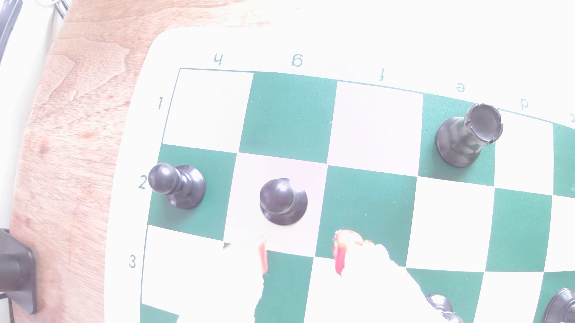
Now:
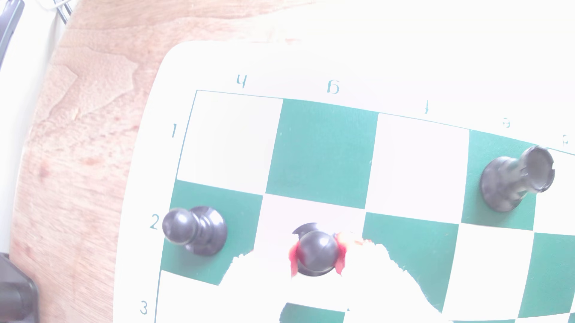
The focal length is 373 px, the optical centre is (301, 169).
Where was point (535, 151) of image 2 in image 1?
[480, 107]
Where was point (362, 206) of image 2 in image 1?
[324, 161]
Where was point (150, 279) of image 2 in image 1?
[139, 234]
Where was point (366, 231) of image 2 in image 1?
[328, 183]
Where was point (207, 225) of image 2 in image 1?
[187, 180]
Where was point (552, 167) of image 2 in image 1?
[501, 122]
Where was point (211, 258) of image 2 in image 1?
[192, 211]
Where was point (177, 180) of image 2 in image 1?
[162, 144]
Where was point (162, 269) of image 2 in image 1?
[149, 224]
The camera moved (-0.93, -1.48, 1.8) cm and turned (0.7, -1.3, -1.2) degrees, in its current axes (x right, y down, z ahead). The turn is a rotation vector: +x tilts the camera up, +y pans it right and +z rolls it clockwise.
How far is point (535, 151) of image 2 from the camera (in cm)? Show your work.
Same point in image 1: (480, 107)
Lens distortion: too large to triangulate
Depth by eye ~ 9.8 cm
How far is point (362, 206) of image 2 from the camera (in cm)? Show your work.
Same point in image 1: (324, 161)
Lens distortion: small
Corrected for the turn = (324, 161) rotated by (-0.7, 1.3, 1.2) degrees = (333, 166)
Shift in y = 166 - 206 = -40 px
Pixels from centre = 166 - 169 = -3 px
Depth = (focal length * move down - pixels from centre * move ahead) / shift = (373 * (-1.48) - (-3) * 1.8) / (-40) = (-552.04 - (-5.4)) / (-40) = -546.64 / (-40) = 13.7 cm
